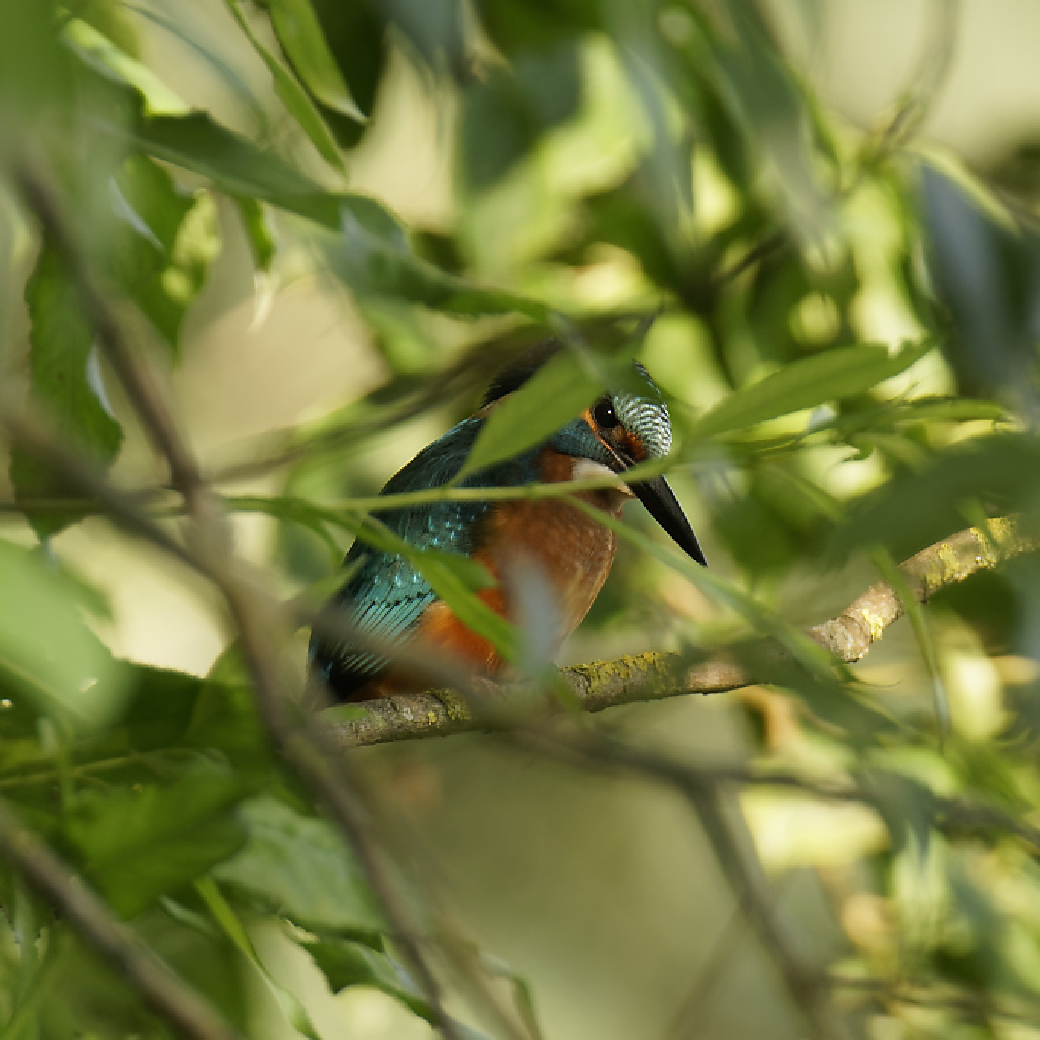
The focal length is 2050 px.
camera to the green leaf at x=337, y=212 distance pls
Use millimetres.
Approx. 419 mm

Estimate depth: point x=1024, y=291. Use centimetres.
Approx. 60.9 cm

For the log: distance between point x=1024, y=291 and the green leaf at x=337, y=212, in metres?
Approx. 0.255 m

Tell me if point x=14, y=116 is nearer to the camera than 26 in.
Yes

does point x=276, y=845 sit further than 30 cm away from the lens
Yes

